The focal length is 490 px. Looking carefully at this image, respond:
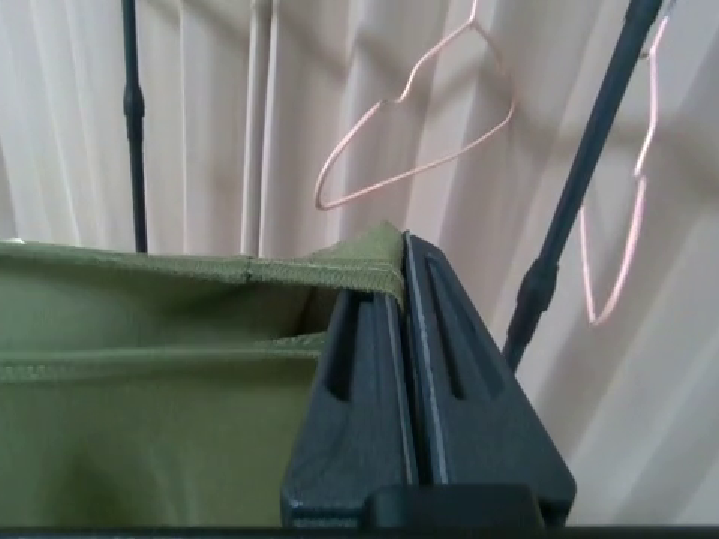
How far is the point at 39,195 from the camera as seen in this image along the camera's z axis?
1204 millimetres

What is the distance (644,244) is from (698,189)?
0.279 ft

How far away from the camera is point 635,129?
55.0 centimetres

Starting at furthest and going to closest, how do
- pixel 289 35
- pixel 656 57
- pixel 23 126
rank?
pixel 23 126 → pixel 289 35 → pixel 656 57

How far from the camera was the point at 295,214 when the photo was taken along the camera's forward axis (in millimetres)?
848

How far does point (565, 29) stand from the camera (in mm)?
544

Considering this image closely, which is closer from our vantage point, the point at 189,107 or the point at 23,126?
the point at 189,107

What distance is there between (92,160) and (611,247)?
96.0 centimetres

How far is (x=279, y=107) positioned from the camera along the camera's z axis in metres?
0.745

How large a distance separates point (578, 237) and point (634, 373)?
0.213m

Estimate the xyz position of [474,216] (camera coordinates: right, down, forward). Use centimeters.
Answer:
(16.6, -7.7, 70.4)

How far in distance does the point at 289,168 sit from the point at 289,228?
11.0cm

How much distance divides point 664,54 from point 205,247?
0.798m

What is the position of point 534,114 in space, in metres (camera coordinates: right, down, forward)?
(0.215, -0.191, 0.597)

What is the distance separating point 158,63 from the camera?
78.4 cm

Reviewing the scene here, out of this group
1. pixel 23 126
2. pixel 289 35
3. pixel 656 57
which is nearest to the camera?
pixel 656 57

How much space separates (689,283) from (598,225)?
0.418ft

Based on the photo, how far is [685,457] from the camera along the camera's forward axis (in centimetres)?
68.8

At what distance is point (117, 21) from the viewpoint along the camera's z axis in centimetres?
86.3

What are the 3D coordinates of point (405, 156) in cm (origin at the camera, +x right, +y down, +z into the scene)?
(6.6, -16.1, 69.7)

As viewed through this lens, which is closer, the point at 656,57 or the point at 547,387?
the point at 656,57

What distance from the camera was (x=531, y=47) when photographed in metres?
0.572

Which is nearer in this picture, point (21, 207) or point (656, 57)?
point (656, 57)
